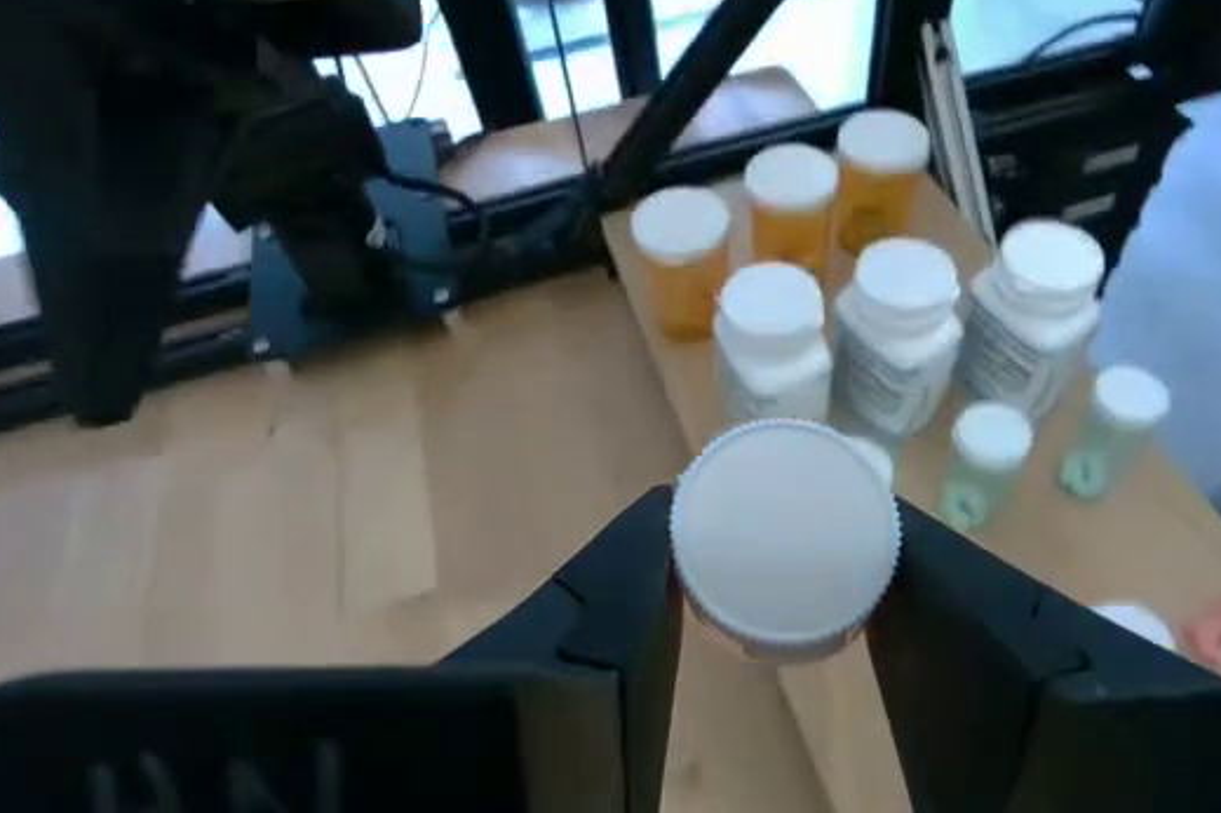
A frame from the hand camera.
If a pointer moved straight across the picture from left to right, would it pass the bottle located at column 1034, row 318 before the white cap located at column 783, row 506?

No.

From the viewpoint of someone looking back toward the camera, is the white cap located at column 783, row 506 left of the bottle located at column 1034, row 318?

No.

